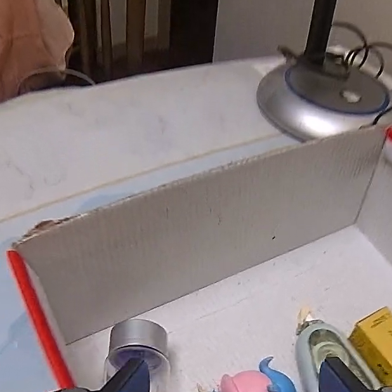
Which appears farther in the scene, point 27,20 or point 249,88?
point 27,20

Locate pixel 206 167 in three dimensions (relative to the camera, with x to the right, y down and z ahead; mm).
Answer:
(10, -29, 473)

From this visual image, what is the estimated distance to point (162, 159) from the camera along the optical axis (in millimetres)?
477

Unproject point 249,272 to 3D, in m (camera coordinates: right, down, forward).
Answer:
(0.043, 0.061, 0.375)

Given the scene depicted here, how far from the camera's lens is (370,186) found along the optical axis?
38.6 cm

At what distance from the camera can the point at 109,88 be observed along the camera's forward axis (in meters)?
0.579

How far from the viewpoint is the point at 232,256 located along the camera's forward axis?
35.4cm

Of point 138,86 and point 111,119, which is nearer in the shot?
point 111,119

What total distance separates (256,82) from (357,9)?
30.1cm

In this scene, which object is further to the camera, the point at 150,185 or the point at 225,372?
the point at 150,185

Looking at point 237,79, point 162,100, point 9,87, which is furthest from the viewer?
point 9,87

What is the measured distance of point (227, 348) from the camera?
325 mm

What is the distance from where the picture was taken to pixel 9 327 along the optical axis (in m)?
0.330

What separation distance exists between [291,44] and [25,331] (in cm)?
80.3

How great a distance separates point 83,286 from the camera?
11.43 inches

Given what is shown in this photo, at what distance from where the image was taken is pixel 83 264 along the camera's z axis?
0.913ft

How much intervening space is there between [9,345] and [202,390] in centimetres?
14.6

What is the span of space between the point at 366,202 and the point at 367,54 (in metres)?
0.348

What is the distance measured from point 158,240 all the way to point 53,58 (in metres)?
0.907

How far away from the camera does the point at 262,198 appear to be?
33.1 cm

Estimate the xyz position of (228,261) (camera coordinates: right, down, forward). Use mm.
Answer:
(24, 49, 356)

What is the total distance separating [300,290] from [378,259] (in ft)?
0.272

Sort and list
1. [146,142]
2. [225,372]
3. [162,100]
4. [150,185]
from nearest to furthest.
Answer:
[225,372]
[150,185]
[146,142]
[162,100]
